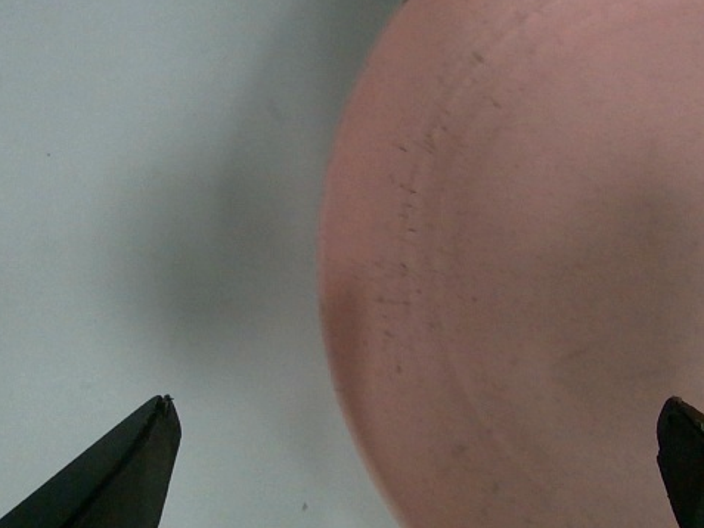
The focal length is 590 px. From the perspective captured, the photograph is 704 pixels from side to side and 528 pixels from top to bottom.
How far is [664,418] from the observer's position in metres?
0.099

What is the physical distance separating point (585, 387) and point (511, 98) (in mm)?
88

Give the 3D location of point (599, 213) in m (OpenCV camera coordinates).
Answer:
(0.075, -0.015, 0.178)

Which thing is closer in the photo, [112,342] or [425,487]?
[425,487]

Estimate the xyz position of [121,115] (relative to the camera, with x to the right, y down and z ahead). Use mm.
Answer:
(-77, -50, 198)

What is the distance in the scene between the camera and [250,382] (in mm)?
185

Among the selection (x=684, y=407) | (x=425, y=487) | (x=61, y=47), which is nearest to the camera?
(x=684, y=407)

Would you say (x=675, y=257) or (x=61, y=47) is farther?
(x=61, y=47)

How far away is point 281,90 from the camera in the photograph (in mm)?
194

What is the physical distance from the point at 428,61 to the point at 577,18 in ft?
0.160

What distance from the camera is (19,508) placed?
72 mm

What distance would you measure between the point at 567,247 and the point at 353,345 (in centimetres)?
7.2

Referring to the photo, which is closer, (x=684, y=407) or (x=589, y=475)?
(x=684, y=407)

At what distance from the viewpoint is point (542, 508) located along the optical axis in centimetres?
16.3

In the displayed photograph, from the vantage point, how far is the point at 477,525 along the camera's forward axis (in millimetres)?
156

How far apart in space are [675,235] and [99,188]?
0.599 ft

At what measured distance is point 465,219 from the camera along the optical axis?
0.175 m

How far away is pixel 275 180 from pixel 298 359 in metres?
0.058

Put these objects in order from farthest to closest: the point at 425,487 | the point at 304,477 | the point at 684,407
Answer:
1. the point at 304,477
2. the point at 425,487
3. the point at 684,407

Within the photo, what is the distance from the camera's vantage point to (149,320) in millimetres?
190

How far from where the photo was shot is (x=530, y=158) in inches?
7.09

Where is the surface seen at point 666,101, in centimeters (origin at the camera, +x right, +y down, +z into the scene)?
(9.7, -5.0, 18.1)

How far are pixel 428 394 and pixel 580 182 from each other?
0.262ft
